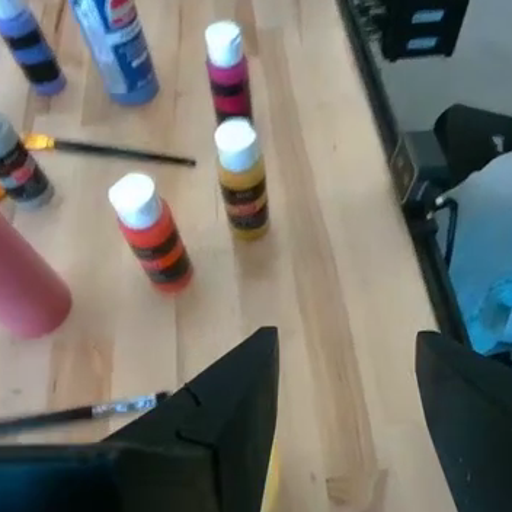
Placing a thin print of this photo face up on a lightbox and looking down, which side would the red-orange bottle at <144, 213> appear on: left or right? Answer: left
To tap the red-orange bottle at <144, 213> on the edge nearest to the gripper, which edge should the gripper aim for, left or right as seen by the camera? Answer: right
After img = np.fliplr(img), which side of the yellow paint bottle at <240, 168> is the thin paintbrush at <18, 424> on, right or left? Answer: right
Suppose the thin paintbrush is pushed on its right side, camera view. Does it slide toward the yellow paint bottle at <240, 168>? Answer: no
